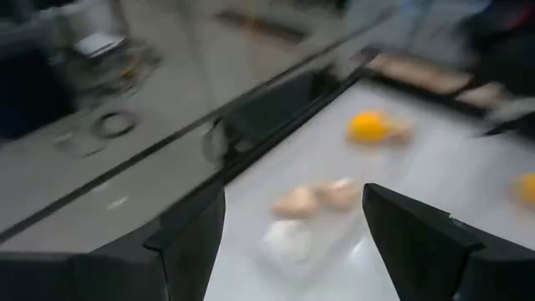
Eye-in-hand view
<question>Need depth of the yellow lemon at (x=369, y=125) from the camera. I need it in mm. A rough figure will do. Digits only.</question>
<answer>475</answer>
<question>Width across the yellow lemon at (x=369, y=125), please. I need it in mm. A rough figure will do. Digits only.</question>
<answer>67</answer>
